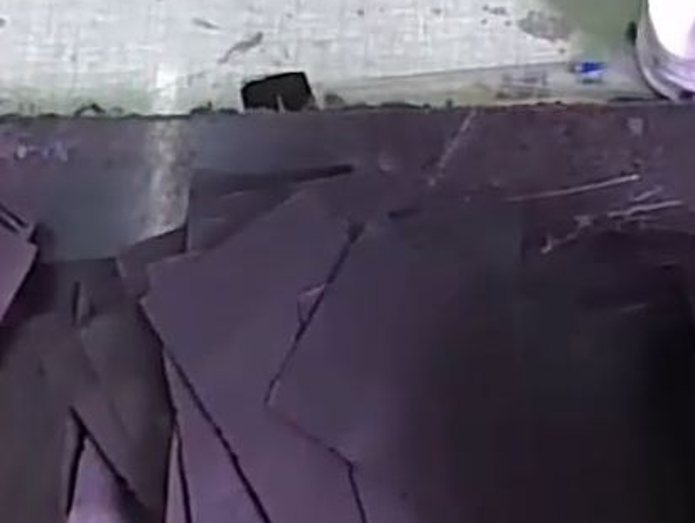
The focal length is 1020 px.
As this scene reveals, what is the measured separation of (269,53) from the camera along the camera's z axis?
1.387 feet

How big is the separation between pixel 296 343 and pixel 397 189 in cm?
7.3

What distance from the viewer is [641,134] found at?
0.394m

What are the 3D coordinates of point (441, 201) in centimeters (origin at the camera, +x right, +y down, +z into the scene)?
(3.5, -2.3, 37.7)

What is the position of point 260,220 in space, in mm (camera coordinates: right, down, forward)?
(-29, -14, 343)

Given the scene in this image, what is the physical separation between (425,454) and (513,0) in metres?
0.209

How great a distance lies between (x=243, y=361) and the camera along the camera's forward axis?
330mm

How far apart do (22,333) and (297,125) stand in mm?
121

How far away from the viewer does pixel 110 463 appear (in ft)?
1.055

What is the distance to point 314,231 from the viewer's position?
346mm

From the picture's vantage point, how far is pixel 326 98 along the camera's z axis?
41.9 cm

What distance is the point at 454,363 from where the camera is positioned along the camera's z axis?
33.0 centimetres

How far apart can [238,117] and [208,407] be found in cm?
12.0

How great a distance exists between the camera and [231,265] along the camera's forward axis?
0.337 meters

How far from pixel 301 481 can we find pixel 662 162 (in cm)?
18.6

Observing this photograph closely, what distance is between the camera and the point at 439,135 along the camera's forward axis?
389 mm

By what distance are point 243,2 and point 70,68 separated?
0.252 feet

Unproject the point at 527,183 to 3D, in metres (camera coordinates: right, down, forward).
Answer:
(0.070, -0.031, 0.390)
